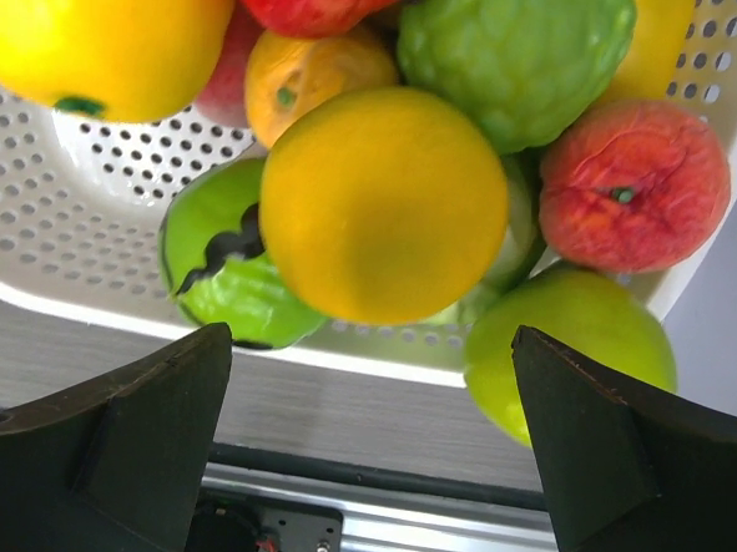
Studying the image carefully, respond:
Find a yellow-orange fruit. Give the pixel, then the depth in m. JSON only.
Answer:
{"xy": [384, 202], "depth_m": 0.137}

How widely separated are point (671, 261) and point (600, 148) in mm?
47

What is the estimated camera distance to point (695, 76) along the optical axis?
19.8 centimetres

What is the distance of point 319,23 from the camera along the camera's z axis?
0.134 meters

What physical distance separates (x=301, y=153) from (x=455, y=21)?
61 millimetres

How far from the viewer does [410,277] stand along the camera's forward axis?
0.146 m

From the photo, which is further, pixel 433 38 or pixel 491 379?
pixel 491 379

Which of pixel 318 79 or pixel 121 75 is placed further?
pixel 318 79

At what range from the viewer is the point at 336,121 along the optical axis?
0.454 feet

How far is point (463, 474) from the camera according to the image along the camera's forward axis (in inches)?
14.82

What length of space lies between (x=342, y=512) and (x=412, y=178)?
1.149 feet

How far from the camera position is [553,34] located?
14.1cm

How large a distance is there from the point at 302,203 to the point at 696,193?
0.127m

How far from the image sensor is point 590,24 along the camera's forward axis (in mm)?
143

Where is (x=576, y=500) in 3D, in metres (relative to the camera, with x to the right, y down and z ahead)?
(0.044, 0.047, 0.100)

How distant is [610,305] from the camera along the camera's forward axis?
16.5cm

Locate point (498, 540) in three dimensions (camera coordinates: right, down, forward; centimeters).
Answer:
(10.9, 22.1, 40.4)

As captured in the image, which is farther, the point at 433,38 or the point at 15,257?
the point at 15,257
